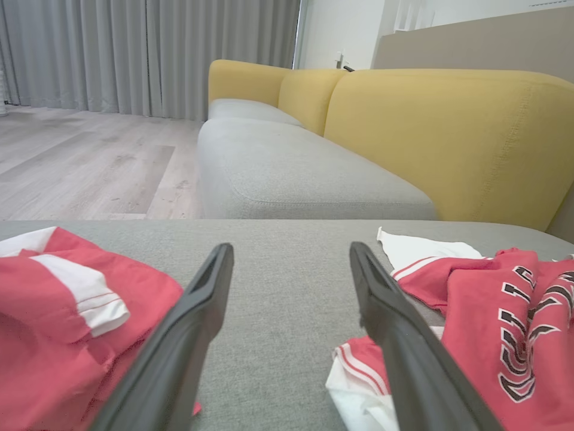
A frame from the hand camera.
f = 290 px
* **the jersey at (516, 324) distance to camera:** 217 mm.
* **the yellow backrest at (457, 131) depth (from camera):** 788 mm.
* **point (329, 125) camera distance:** 1632 mm.
* **point (191, 358) z distance from camera:** 65 mm.
* **sensor-to-point (305, 381) distance:** 192 mm.
* **depth reading for point (323, 405):** 179 mm.
* **point (136, 118) depth value:** 3042 mm.
* **point (55, 70) range from camera:** 2902 mm.
